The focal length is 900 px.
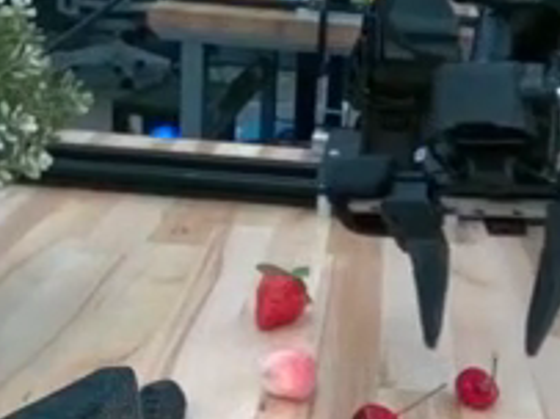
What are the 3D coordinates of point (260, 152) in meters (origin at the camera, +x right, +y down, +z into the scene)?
(-0.017, -0.057, 0.916)

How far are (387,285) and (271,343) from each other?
0.435 feet

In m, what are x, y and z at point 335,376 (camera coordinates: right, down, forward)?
(0.033, 0.097, 0.516)

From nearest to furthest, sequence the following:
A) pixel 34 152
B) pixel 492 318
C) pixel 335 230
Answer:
pixel 34 152, pixel 492 318, pixel 335 230

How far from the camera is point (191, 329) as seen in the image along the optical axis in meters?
0.56

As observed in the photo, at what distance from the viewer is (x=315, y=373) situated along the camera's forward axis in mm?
497

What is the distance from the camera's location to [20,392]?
0.48 meters

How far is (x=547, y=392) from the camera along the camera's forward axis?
1.660 ft

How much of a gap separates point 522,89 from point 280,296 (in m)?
0.21

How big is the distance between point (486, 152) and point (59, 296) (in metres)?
0.30

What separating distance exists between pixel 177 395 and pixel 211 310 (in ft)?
0.47

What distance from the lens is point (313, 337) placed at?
1.850 feet

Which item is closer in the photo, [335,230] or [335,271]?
[335,271]

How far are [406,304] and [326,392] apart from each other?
0.14 metres

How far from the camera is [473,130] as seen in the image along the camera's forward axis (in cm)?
44.0

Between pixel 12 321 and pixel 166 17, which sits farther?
pixel 166 17

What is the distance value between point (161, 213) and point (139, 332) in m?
0.23

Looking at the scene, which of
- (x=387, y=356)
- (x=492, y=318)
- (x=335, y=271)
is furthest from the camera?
(x=335, y=271)

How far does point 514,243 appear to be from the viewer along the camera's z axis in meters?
0.76

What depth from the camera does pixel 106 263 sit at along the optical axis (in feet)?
2.18

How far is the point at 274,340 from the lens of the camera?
557 millimetres

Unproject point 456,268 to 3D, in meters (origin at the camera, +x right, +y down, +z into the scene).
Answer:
(0.140, 0.047, 0.691)

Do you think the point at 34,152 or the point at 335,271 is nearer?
the point at 34,152
